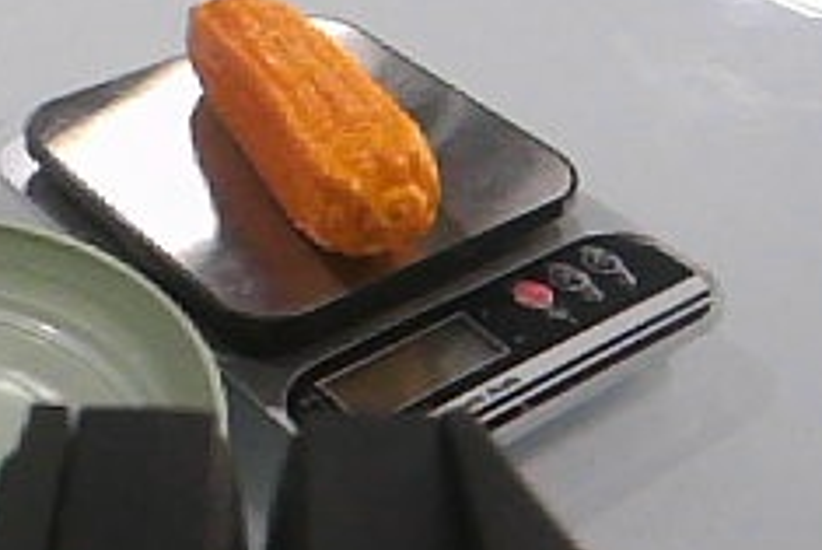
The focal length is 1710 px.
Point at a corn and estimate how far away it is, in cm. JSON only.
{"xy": [348, 166], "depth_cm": 47.8}
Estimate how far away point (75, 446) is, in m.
0.104
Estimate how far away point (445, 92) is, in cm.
58.3
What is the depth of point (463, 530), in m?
0.097
